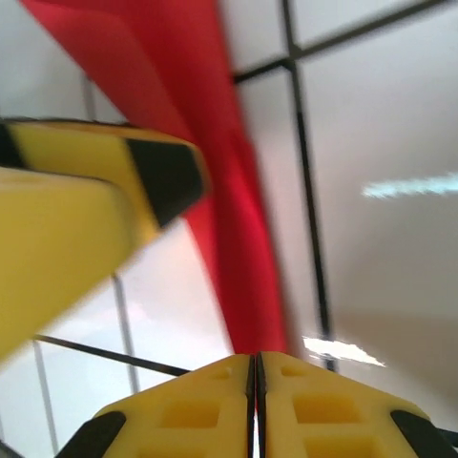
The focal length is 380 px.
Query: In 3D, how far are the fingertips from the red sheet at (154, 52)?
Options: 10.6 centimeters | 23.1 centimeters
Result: 10.6 centimeters
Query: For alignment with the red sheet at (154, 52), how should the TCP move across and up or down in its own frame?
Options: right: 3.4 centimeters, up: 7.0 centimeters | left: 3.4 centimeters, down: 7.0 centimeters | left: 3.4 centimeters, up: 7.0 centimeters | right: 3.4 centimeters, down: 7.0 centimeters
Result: left: 3.4 centimeters, up: 7.0 centimeters
